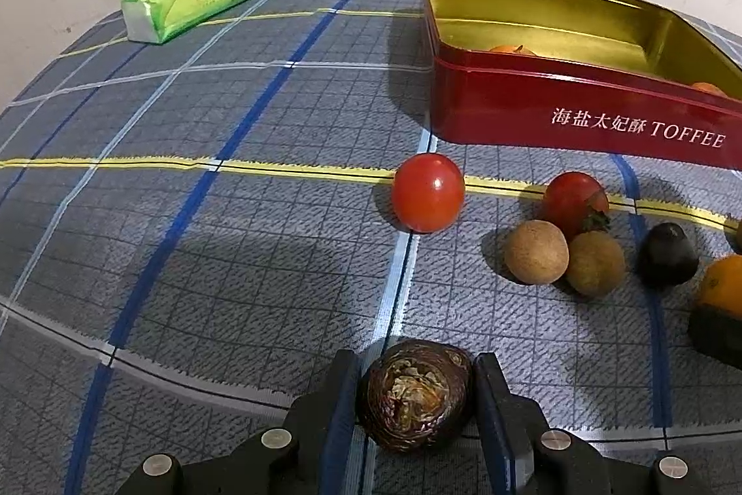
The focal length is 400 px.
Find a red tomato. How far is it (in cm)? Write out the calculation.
Pixel: (429, 193)
Edge pixels: (428, 152), (428, 234)
Size in the image = 234 - 152 = 82 px
True size ≈ 3.1 cm
Depth = focal length * true size / size in the image = 400 * 3.1 / 82 = 15.1 cm
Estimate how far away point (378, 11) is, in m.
0.314
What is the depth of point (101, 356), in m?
0.123
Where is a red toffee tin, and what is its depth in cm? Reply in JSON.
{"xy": [608, 123], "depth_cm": 18.3}
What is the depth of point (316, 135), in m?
0.201
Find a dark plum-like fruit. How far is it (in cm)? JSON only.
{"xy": [667, 253], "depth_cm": 13.9}
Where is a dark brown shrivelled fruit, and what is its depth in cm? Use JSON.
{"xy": [415, 397], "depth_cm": 10.2}
